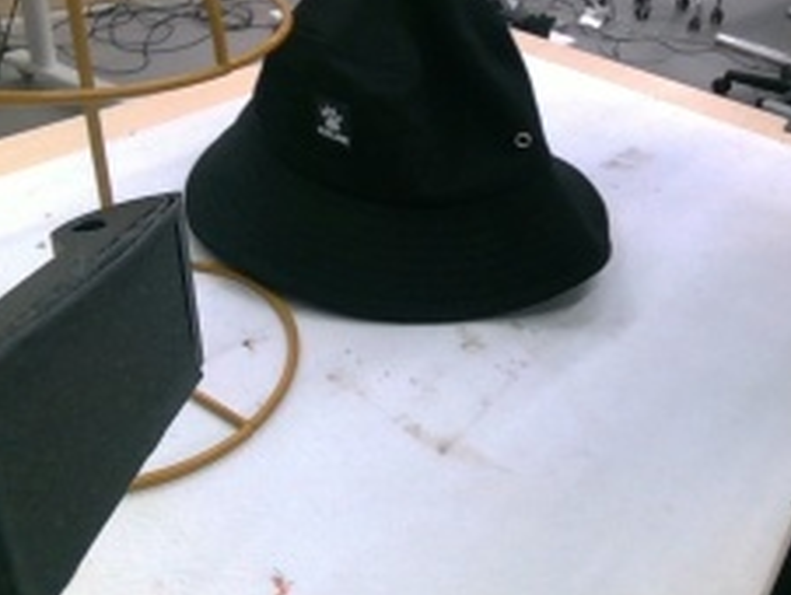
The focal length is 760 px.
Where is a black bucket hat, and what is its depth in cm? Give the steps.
Position in the image: (393, 141)
Edges: (337, 314), (509, 38)
Apparent size = √((509 - 337)² + (314 - 38)²) = 325 px
Physical size ≈ 19.3 cm
Distance from the camera = focal length · physical size / apparent size = 760 · 19.3 / 325 = 45.1 cm
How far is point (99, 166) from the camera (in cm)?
32.5
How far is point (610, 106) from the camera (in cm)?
74.5
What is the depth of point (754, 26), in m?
3.23
